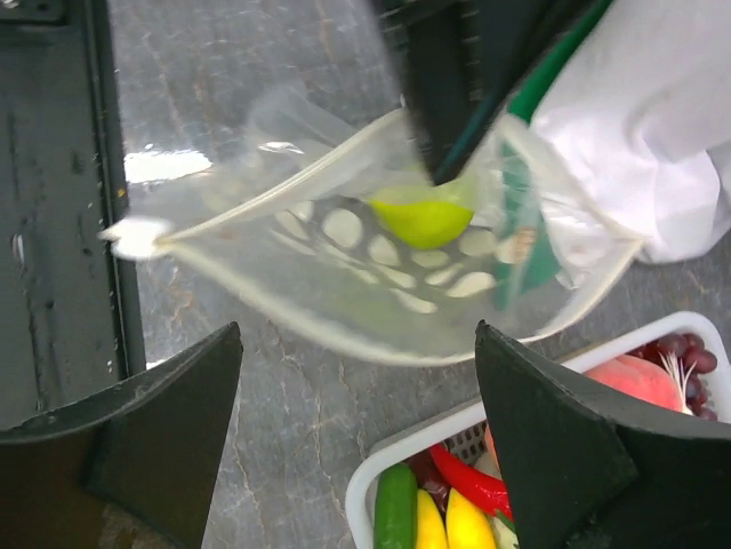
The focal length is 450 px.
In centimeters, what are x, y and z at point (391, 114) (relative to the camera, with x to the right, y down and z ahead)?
(1.1, -6.2, 17.1)

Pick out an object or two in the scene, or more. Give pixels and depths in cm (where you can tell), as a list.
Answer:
- bag (377, 269)
- white basket (457, 426): 32.5 cm
- red chili (471, 478): 32.4 cm
- green fruit (425, 217)

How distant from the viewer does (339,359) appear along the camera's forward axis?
1.359 ft

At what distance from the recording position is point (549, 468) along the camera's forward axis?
9.2 centimetres

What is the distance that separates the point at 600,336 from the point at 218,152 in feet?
1.40

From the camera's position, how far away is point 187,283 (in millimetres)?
384

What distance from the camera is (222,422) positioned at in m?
0.13

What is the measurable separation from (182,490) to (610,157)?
0.44 m

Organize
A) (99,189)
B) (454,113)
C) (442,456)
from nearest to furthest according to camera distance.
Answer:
(454,113), (442,456), (99,189)

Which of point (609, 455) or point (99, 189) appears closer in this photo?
point (609, 455)

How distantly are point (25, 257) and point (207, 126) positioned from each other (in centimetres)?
18.1

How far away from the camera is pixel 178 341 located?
383 mm

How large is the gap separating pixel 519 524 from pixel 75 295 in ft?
1.24

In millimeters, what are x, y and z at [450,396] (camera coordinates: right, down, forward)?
(86, 118, 438)

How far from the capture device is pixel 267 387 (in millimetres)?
399

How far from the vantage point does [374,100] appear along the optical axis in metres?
0.42

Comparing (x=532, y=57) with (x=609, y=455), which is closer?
(x=609, y=455)

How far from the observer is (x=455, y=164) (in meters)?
0.18
